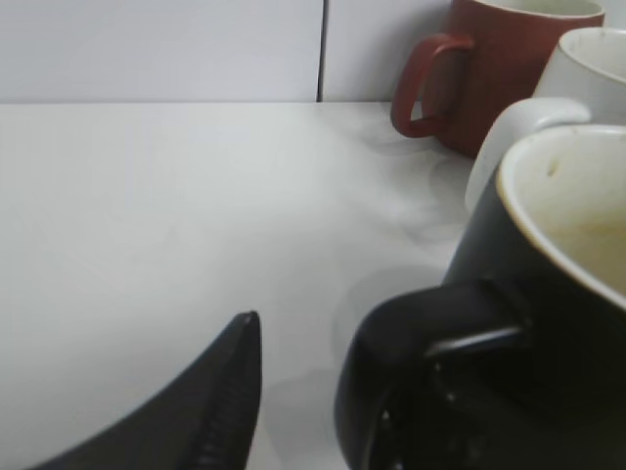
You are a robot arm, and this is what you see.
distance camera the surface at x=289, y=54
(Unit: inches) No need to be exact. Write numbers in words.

Thirteen inches.

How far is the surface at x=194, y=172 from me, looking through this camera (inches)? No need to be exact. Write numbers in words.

Ten inches.

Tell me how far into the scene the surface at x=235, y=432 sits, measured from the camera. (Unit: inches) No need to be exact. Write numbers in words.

Four inches.

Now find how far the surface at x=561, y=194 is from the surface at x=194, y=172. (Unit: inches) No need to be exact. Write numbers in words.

Seven inches.

